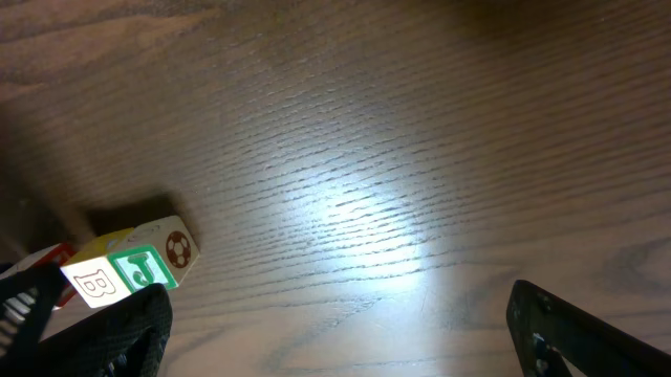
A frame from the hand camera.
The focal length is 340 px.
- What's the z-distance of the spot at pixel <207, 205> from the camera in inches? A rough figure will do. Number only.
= 8
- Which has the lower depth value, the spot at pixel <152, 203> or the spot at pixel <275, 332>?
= spot at pixel <152, 203>
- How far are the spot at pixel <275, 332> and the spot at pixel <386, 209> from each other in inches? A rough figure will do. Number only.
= 5
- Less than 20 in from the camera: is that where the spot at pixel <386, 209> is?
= Yes.
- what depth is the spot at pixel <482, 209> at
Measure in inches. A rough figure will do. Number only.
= 7
